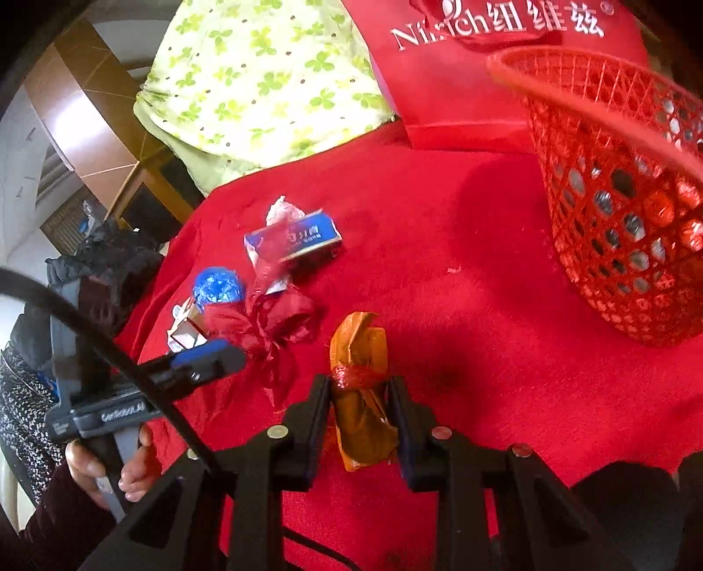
(1) Distance of pixel <128, 332> from camera < 90 centimetres?
Solution: yes
(2) Distance of pixel <197, 200> from camera < 200 centimetres?
Solution: yes
(3) Distance of pixel <395, 492> from camera < 20 centimetres?
Solution: yes
(4) Distance of pixel <349, 281> from camera < 12 centimetres?
Solution: no
(5) Distance of pixel <237, 115> from camera < 40 centimetres?
Solution: no
(6) Distance of pixel <265, 142> from camera < 40 centimetres?
Solution: no
(7) For this image, determine the depth of pixel <542, 328>. Report lengths in centimeters. Round it.
Solution: 14 centimetres
